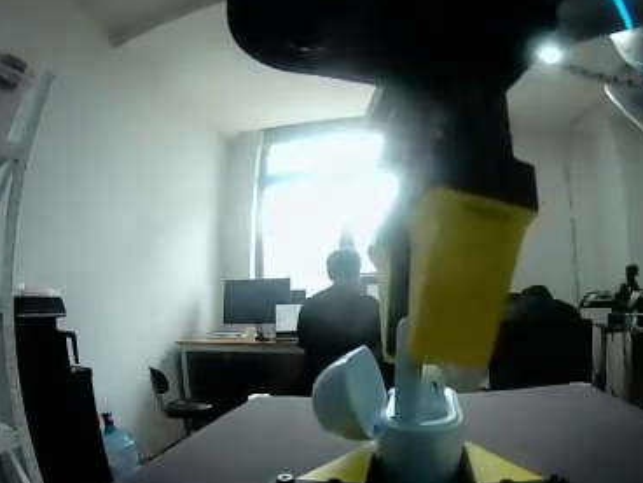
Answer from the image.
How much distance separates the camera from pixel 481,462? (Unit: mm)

About 81 mm.

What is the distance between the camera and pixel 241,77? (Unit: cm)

246.3 cm or so.

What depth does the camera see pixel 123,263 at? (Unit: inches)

About 79.6 in.

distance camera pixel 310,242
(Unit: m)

Looks like 3.002 m.

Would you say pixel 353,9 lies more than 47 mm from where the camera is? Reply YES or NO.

YES

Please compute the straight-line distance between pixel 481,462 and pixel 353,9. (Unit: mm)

I'd say 142 mm.

